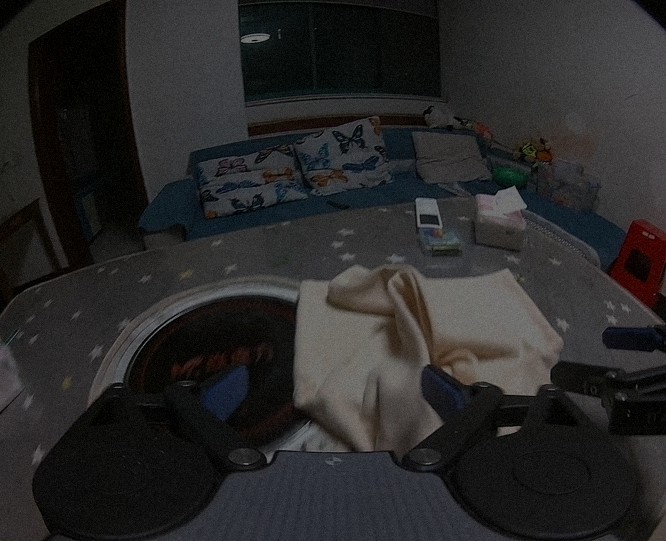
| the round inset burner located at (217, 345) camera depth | 1.0ft |
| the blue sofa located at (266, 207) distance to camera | 5.2ft |
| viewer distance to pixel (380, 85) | 8.1ft |
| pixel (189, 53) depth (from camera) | 4.4ft |
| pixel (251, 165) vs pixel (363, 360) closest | Pixel (363, 360) |
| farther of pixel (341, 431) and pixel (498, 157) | Pixel (498, 157) |
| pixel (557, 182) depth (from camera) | 5.1ft |
